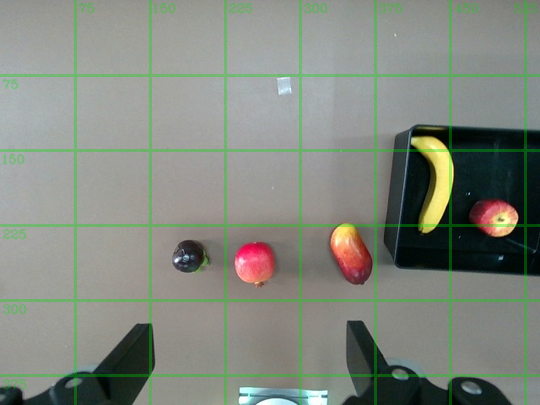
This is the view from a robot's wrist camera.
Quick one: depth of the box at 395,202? 0.584 m
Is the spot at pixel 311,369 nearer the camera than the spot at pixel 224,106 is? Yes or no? no
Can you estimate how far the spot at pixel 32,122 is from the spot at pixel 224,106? 0.382 m
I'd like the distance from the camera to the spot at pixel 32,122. 0.635 m
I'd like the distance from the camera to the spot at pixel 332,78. 0.595 m
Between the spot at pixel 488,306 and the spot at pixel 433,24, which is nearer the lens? the spot at pixel 433,24
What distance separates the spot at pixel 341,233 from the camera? 0.615 m
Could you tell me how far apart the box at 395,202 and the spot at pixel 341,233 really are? 0.111 m
